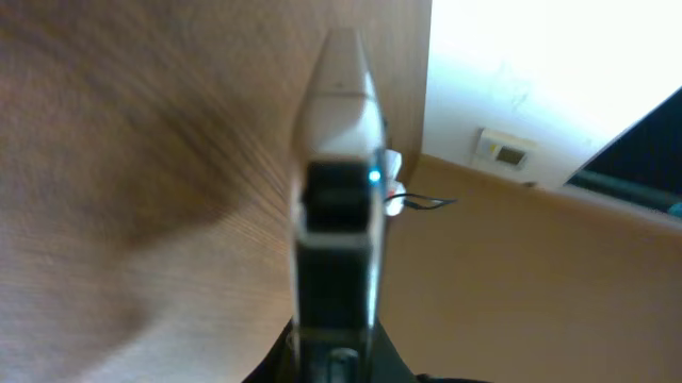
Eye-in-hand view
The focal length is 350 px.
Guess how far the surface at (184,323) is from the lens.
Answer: 24.6 centimetres
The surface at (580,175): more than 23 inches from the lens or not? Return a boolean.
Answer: True
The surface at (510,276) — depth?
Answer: 81.2 centimetres
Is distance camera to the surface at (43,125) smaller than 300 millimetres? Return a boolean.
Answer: True
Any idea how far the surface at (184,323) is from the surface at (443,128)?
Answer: 74.7 centimetres
